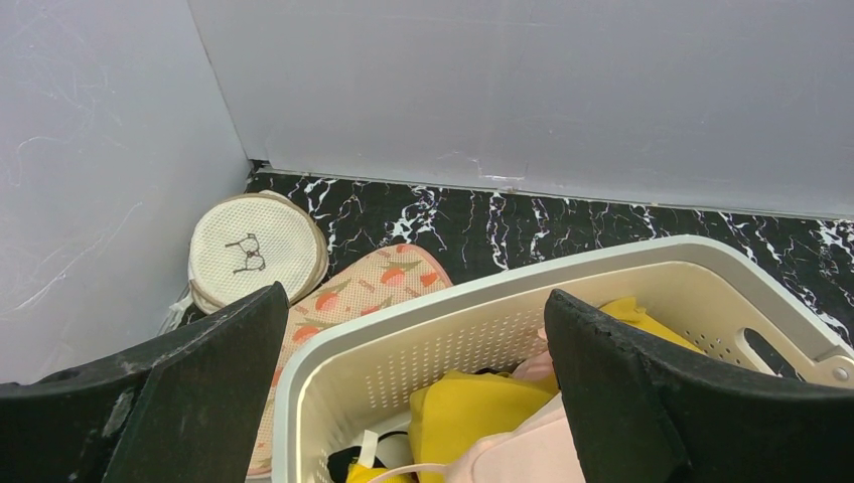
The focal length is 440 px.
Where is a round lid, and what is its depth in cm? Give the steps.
Position in the image: (259, 244)
Edges: (190, 253), (325, 243)
Apparent size = √((325 − 190)² + (253 − 243)²) = 135 px
True size ≈ 15.8 cm
Depth = focal length × true size ÷ apparent size = 440 × 15.8 ÷ 135 = 51.5 cm
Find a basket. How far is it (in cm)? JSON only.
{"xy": [463, 329], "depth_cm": 34.8}
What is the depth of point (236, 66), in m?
0.584
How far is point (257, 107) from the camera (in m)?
0.630
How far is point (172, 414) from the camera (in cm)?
8.3
